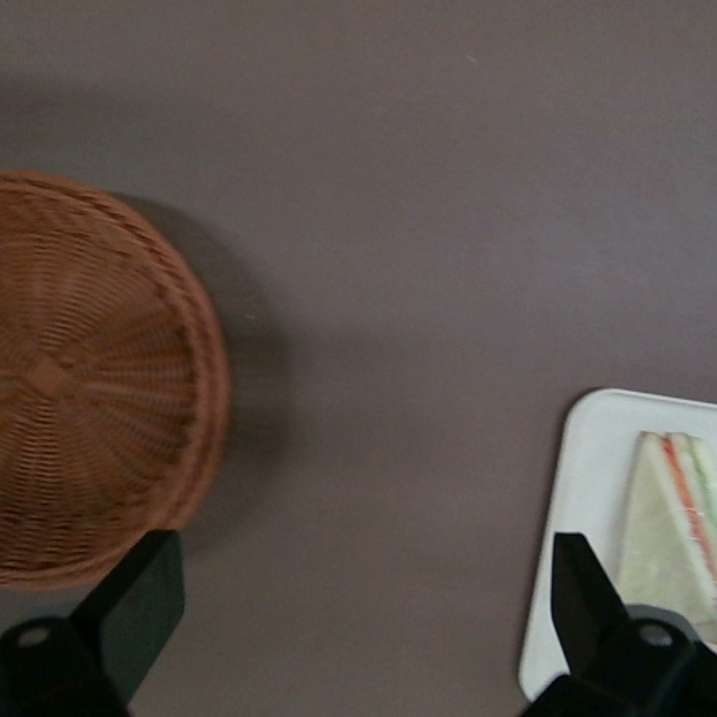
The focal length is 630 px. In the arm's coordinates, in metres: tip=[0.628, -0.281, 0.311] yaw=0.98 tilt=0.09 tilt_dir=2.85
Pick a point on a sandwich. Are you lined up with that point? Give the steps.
Sandwich: at (690, 541)
Where the gripper would land: (412, 374)
Gap right in the image ≈ 0.211 m
Gap up in the image ≈ -0.129 m
Image right, in the arm's axes = (cos(yaw), sin(yaw)) = (cos(0.98), sin(0.98)) = (0.557, 0.830)
Image up, in the arm's axes = (-sin(yaw), cos(yaw)) = (-0.830, 0.557)
Move = gap right × image right + gap up × image up = 0.211 × (0.557, 0.830) + (-0.129) × (-0.830, 0.557) = (0.225, 0.103) m
Target = tip + move = (0.628, -0.281) + (0.225, 0.103) = (0.853, -0.178) m
Distance to move = √(0.225² + 0.103²) = 0.247 m
Lined up (within 0.02 m)? 0.247 ≥ 0.02, so no
